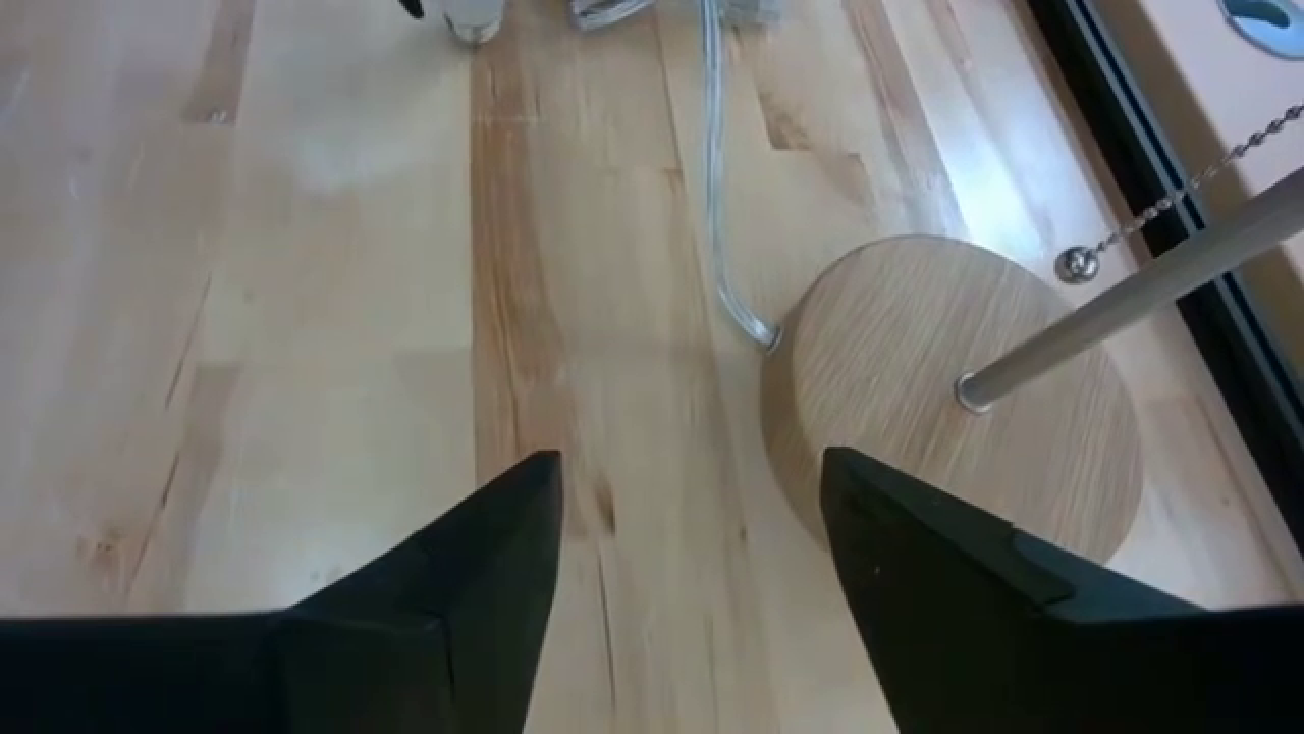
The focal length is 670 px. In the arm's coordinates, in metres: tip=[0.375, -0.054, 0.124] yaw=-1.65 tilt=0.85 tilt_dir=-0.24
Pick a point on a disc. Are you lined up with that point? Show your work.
Disc: pixel (948, 408)
Spot straight below the gripper: (611, 589)
Offset right in the picture ≈ 0.113 m
Offset up in the picture ≈ 0.059 m
Picture right, in the arm's axes = (cos(yaw), sin(yaw)) = (cos(-1.65), sin(-1.65)) = (-0.079, -0.997)
Picture up, in the arm's axes = (-sin(yaw), cos(yaw)) = (0.997, -0.079)
Move = offset right × picture right + offset up × picture up = 0.113 × (-0.079, -0.997) + 0.059 × (0.997, -0.079) = (0.050, -0.117) m
Goal = tip + move = (0.375, -0.054) + (0.050, -0.117) = (0.425, -0.171) m
Distance to move = √(0.050² + (-0.117)²) = 0.127 m
Lined up (within 0.02 m)? 0.127 ≥ 0.02, so no
